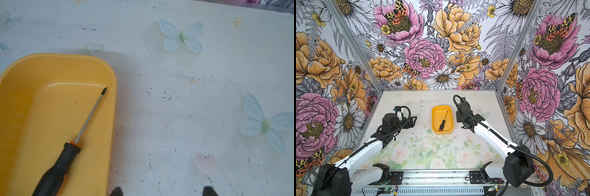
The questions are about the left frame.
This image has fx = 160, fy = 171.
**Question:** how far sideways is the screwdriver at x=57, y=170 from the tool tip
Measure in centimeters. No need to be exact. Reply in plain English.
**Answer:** To line the gripper up with the screwdriver at x=57, y=170, it needs to move 15 cm left.

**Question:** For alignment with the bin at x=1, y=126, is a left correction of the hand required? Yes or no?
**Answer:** Yes.

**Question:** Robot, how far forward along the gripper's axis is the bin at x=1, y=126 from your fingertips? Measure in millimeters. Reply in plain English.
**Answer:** Depth-wise, along the approach, the bin at x=1, y=126 lies in front of the fingers by 125 mm.

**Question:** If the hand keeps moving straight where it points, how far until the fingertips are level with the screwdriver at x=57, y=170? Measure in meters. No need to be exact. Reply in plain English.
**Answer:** The forward distance from the fingertips along the tool axis to the screwdriver at x=57, y=170 is 0.10 m.

